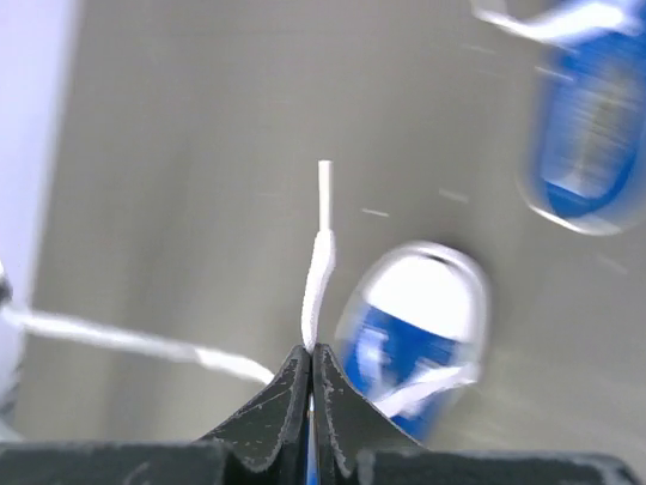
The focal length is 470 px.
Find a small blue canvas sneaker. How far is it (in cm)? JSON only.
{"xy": [410, 334], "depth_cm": 32.0}
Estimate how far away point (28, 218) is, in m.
0.62
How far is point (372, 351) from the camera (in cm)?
33.8
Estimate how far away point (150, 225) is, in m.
0.51
